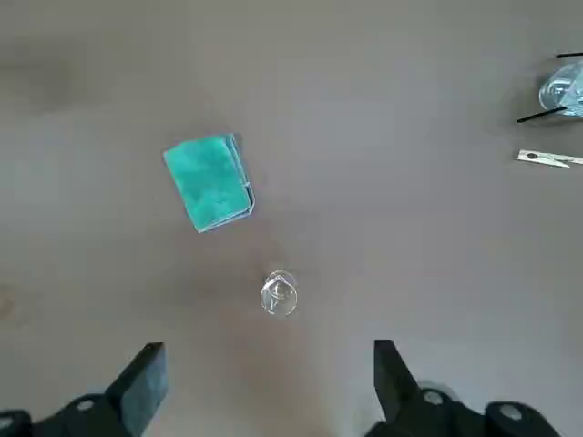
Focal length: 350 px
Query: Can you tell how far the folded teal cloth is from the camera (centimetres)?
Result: 58.9
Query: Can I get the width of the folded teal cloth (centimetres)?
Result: 11.5
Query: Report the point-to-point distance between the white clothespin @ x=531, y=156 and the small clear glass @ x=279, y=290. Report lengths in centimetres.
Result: 49.2
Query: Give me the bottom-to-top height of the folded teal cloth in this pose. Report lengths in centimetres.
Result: 2.6
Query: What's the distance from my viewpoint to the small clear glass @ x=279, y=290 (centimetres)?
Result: 63.5
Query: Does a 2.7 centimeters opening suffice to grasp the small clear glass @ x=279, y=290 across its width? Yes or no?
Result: No
